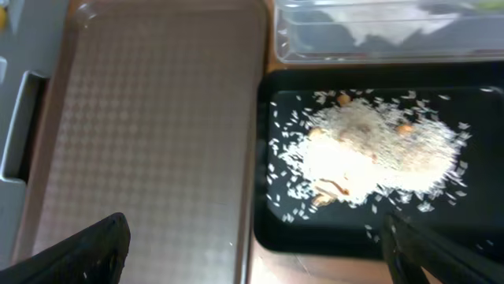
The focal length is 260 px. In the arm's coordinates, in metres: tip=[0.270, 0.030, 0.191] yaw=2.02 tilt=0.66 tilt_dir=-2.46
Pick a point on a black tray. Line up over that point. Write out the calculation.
Black tray: pixel (329, 233)
Where the gripper would land: (281, 208)
Error right in the picture ≈ 0.050 m
Error up in the picture ≈ -0.026 m
Picture right, in the arm's axes = (cos(yaw), sin(yaw)) = (cos(2.02), sin(2.02)) = (-0.434, 0.901)
Picture up, in the arm's axes = (-sin(yaw), cos(yaw)) = (-0.901, -0.434)
Move = error right × picture right + error up × picture up = 0.050 × (-0.434, 0.901) + (-0.026) × (-0.901, -0.434) = (0.002, 0.056) m
Goal = tip + move = (0.270, 0.030) + (0.002, 0.056) = (0.272, 0.086) m
Length of the move = √(0.002² + 0.056²) = 0.056 m
Lined up to begin with (within 0.02 m)? 0.056 ≥ 0.02, so no
